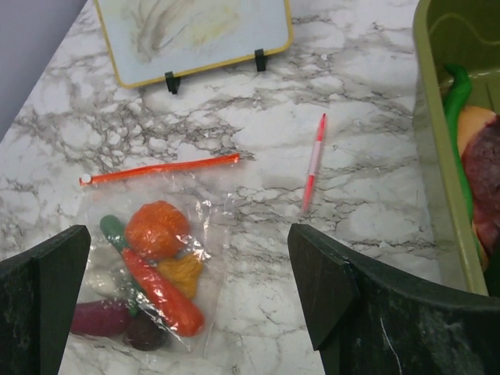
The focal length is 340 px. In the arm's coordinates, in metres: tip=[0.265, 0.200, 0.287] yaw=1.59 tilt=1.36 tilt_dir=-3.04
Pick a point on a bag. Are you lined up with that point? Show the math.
Bag: at (155, 215)
Where the gripper would land, going straight down: (287, 309)
Offset right in the picture: about -0.146 m
Offset up in the picture: about 0.117 m
Picture right, in the arm's axes = (cos(yaw), sin(yaw)) = (cos(1.59), sin(1.59)) = (-0.019, 1.000)
Picture up, in the arm's axes = (-sin(yaw), cos(yaw)) = (-1.000, -0.019)
Move = offset right * picture right + offset up * picture up = -0.146 * (-0.019, 1.000) + 0.117 * (-1.000, -0.019) = (-0.114, -0.148) m
Target = tip + move = (0.265, 0.200) + (-0.114, -0.148) = (0.151, 0.052) m
Length of the move = sqrt((-0.114)^2 + (-0.148)^2) = 0.187 m
Lined up (within 0.02 m)? 0.187 >= 0.02, so no
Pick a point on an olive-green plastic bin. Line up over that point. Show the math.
Olive-green plastic bin: at (472, 33)
Where the gripper would land, going straight down: (287, 309)
Offset right in the picture: about 0.225 m
Offset up in the picture: about 0.235 m
Picture right, in the arm's axes = (cos(yaw), sin(yaw)) = (cos(1.59), sin(1.59)) = (-0.019, 1.000)
Picture up, in the arm's axes = (-sin(yaw), cos(yaw)) = (-1.000, -0.019)
Move = offset right * picture right + offset up * picture up = 0.225 * (-0.019, 1.000) + 0.235 * (-1.000, -0.019) = (-0.239, 0.221) m
Target = tip + move = (0.265, 0.200) + (-0.239, 0.221) = (0.026, 0.421) m
Length of the move = sqrt((-0.239)^2 + 0.221^2) = 0.326 m
Lined up before the move (within 0.02 m)? 0.326 >= 0.02, so no
